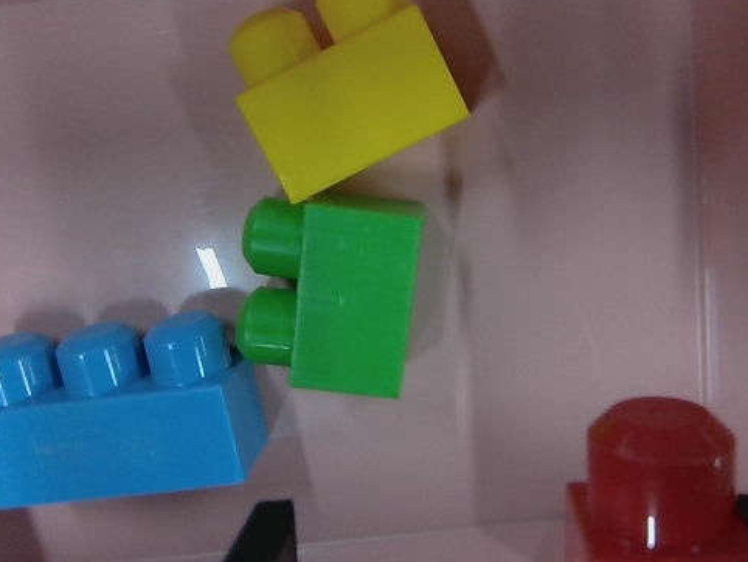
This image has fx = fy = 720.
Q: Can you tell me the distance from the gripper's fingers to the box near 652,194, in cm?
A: Approximately 13.7 centimeters.
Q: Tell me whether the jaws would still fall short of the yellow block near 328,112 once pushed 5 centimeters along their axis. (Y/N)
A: Y
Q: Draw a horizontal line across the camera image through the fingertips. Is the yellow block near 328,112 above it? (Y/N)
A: Y.
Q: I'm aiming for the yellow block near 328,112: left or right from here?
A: That's left.
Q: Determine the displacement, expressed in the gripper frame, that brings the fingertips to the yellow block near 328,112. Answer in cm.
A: The hand-frame displacement from the fingertips to the yellow block near 328,112 is 5.2 centimeters to the left, 9.4 centimeters up and 6.7 centimeters forward.
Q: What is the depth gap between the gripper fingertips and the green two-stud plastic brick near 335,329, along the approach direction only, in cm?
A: 7.5 centimeters or so.
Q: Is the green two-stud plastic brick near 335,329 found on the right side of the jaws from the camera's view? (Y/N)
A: N
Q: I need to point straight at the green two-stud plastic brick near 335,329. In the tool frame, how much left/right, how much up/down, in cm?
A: The gripper should go 5.2 centimeters to the left and 2.6 centimeters up.
